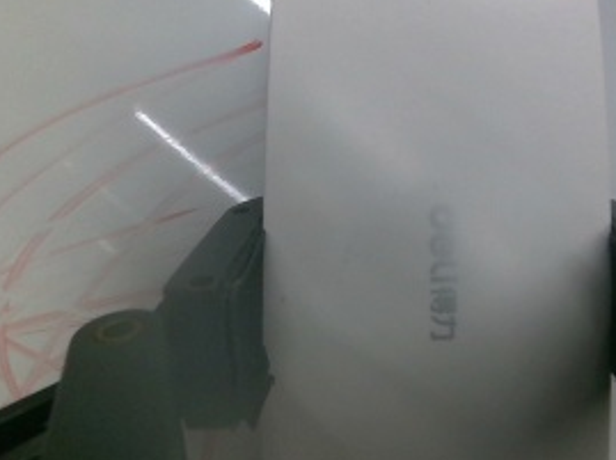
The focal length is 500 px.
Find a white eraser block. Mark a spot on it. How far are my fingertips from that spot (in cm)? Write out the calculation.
Where the fingertips would meet: at (423, 227), depth ≈ 11.2 cm
White eraser block: at (436, 195), depth ≈ 8.4 cm
Forward = object depth − fingertip depth = 8.4 − 11.2 = -2.8 cm
Right of the fingertips ≈ 0.0 cm
Down from the fingertips ≈ -0.7 cm
Straight-line distance = √(forward² + right² + down²) = √((-2.8)² + 0.0² + (-0.7)²) = 2.9 cm
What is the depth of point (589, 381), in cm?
8.5
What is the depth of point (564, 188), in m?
0.09
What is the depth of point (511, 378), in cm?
8.3
